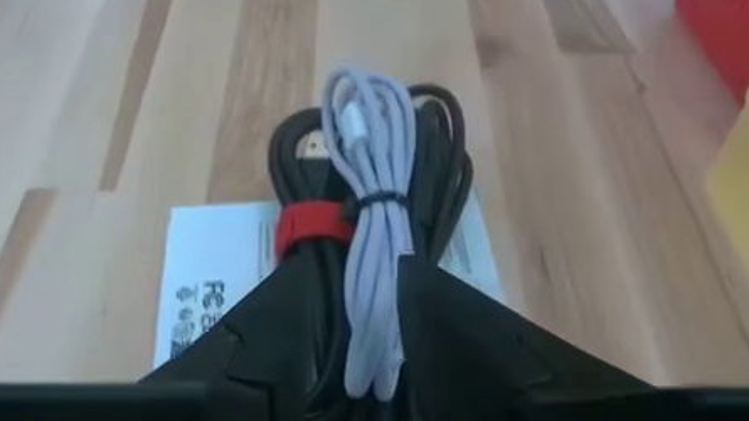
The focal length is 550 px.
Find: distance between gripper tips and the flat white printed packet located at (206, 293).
Approximately 0.092 m.

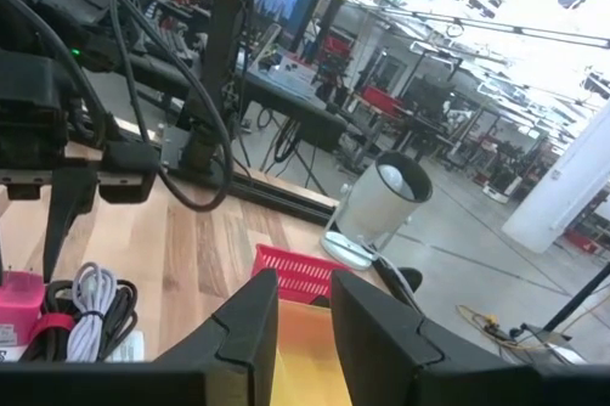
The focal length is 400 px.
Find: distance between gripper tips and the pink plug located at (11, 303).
Approximately 0.231 m.

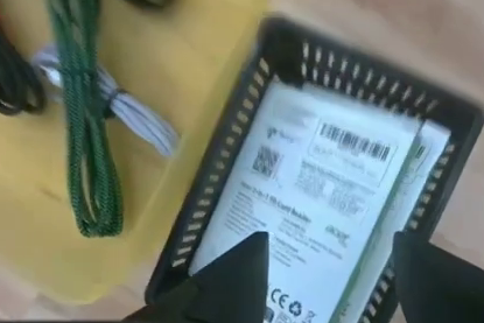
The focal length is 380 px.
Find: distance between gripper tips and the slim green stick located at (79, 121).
Approximately 0.176 m.

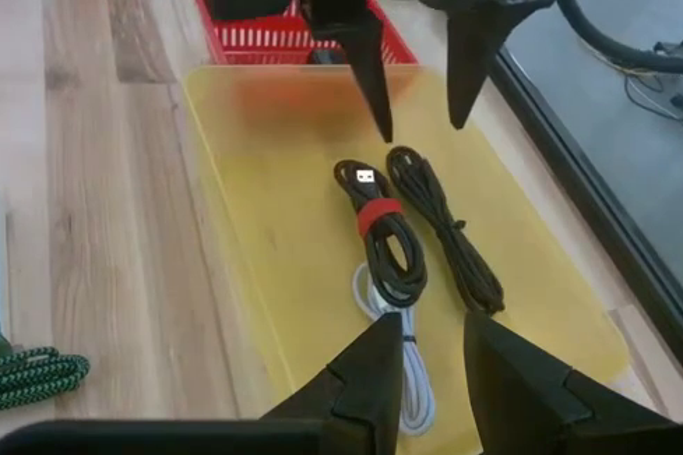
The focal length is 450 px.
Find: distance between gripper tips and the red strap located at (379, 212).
Approximately 0.187 m.

